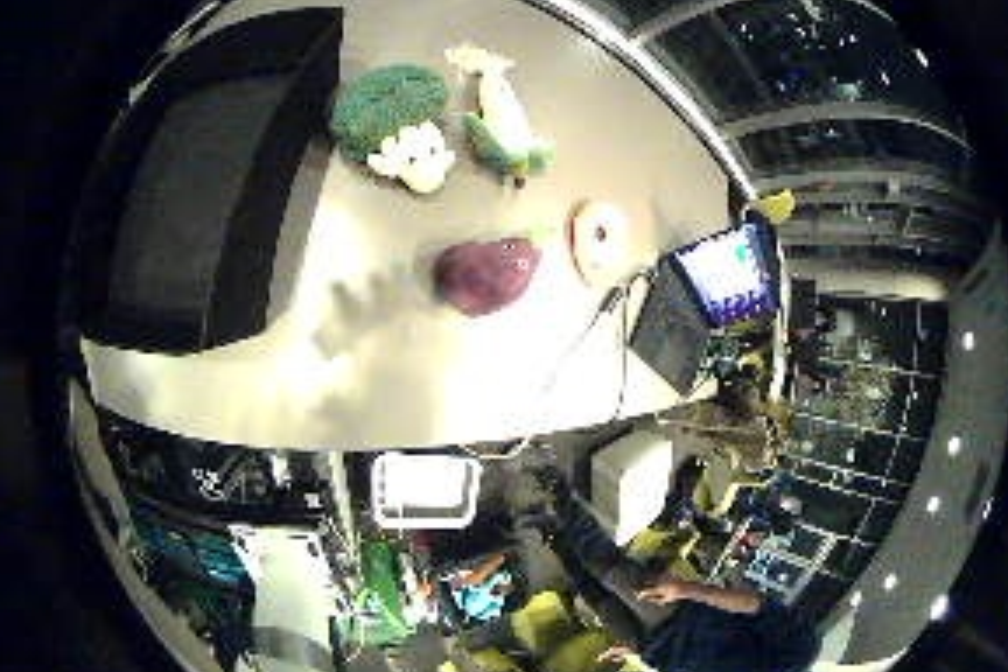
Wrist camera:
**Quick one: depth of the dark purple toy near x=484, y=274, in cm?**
It's about 28.3 centimetres away.

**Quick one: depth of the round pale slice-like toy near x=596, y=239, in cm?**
It's about 44.5 centimetres away.

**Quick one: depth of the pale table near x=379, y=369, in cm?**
It's about 30.4 centimetres away.

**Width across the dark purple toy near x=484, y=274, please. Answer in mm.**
About 82 millimetres, judging by the image.

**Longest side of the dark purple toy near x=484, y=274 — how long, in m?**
0.117 metres, roughly.

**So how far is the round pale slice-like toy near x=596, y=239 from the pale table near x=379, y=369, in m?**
roughly 0.403 metres

